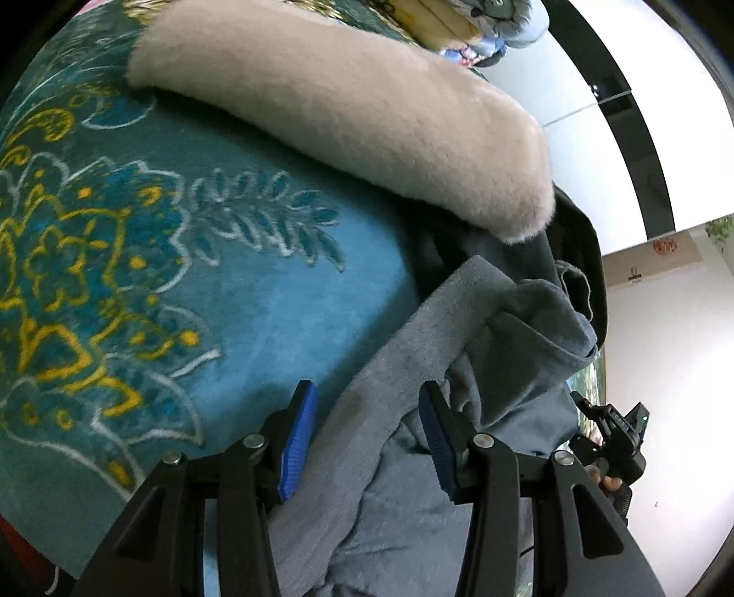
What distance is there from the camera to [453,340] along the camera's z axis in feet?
0.548

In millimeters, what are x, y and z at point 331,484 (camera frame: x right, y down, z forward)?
(-17, 81, 116)

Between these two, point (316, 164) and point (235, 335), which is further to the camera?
point (316, 164)

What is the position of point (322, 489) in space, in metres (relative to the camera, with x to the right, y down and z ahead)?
(-0.021, 0.082, 0.112)

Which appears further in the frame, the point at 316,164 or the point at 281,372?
the point at 316,164

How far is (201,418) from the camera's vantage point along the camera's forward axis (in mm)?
100

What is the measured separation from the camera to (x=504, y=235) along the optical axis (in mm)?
197

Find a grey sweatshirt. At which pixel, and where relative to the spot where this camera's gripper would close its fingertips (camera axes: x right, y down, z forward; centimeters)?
[496,368], offset (8.4, 0.0, 3.5)

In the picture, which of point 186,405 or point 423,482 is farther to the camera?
point 423,482

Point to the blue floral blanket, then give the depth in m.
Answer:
[257,294], 0.132 m

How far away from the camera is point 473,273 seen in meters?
0.179

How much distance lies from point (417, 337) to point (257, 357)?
0.288 feet

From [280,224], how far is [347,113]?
0.075 m

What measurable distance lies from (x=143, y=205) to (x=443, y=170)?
0.170 metres

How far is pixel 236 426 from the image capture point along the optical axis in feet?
0.361

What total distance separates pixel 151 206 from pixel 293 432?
12.4cm

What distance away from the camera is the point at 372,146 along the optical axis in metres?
0.143

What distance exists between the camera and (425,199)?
0.592 ft

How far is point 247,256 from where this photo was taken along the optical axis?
13.2 cm

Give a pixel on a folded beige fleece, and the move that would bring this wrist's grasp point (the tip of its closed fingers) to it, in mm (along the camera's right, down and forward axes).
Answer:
[349, 106], offset (-9, -150, -6)
